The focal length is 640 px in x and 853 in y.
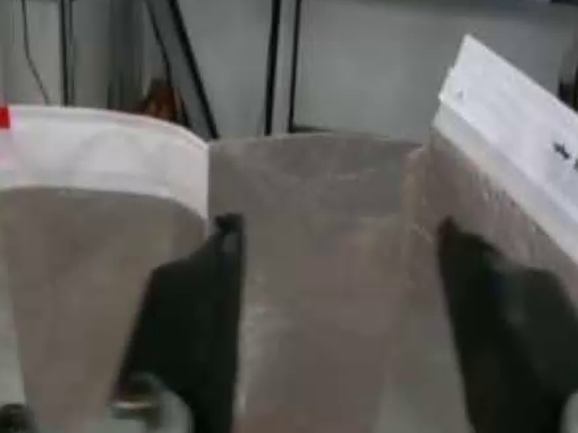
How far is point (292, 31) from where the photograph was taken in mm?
2617

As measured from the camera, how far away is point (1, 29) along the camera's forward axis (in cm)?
168.6

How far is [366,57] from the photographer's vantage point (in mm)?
2868

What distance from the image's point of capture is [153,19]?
262.5cm

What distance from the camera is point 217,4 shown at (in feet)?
9.394

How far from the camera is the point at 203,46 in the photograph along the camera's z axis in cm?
292.5

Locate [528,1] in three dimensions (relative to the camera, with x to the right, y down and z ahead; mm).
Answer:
(1029, -688, 2760)

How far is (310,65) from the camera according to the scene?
2.879m

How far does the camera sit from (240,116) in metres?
3.027

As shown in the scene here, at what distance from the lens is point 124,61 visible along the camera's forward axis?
2.516 meters

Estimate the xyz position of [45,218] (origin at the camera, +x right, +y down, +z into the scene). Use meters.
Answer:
(-0.101, 0.001, 0.266)
